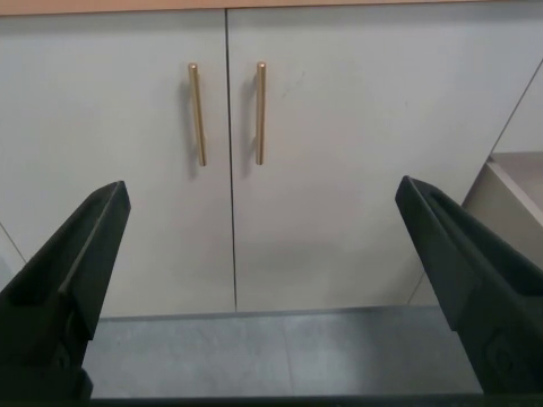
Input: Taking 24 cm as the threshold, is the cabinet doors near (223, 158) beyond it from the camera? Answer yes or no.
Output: Yes.
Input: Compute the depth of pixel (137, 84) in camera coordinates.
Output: Roughly 42.9 cm from the viewpoint.
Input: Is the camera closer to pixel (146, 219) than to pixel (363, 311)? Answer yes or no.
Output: Yes.
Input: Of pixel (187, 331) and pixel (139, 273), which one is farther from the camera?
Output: Pixel (187, 331) is deeper.
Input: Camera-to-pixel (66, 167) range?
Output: Roughly 49.6 cm.
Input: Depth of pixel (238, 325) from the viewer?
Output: Roughly 90.1 cm from the viewpoint.
